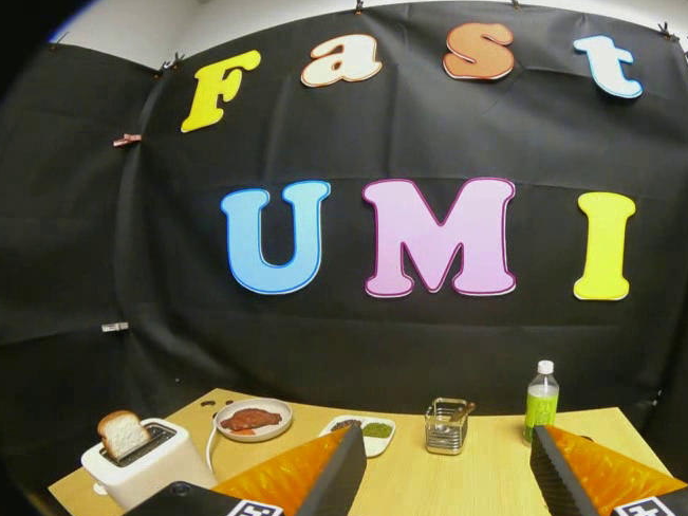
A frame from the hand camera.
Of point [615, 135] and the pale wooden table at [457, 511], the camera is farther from point [615, 135].
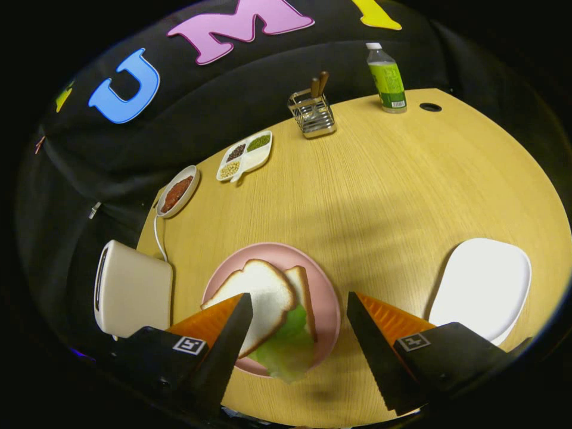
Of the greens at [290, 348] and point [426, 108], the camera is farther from point [426, 108].
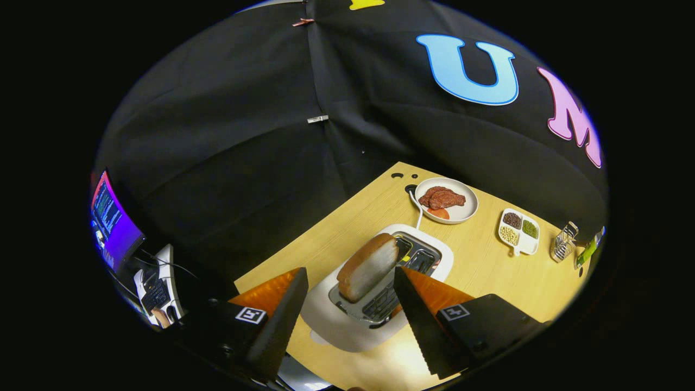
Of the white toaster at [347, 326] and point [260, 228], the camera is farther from point [260, 228].
